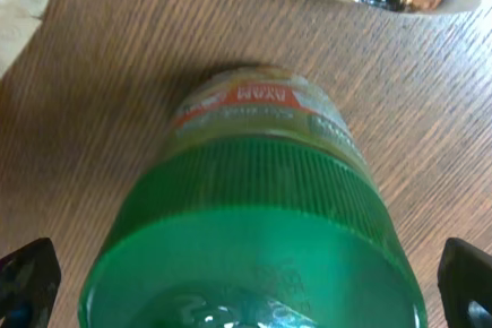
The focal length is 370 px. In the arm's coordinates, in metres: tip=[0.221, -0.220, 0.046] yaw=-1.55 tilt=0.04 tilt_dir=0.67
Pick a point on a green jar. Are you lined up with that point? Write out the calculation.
Green jar: at (251, 244)
Spot straight below the gripper: (256, 155)
Offset right in the picture ≈ 0.002 m
Offset up in the picture ≈ 0.028 m (as if seen from straight overhead; perspective puts the point's pixel below the landing spot)
Picture right, in the arm's axes = (cos(yaw), sin(yaw)) = (cos(-1.55), sin(-1.55)) = (0.021, -1.000)
Picture up, in the arm's axes = (-sin(yaw), cos(yaw)) = (1.000, 0.021)
Move = offset right · picture right + offset up · picture up = 0.002 · (0.021, -1.000) + 0.028 · (1.000, 0.021) = (0.028, -0.001) m
Goal = tip + move = (0.221, -0.220) + (0.028, -0.001) = (0.249, -0.221) m
Length of the move = √(0.028² + (-0.001)²) = 0.028 m
Lined up (within 0.02 m)? 0.028 ≥ 0.02, so no
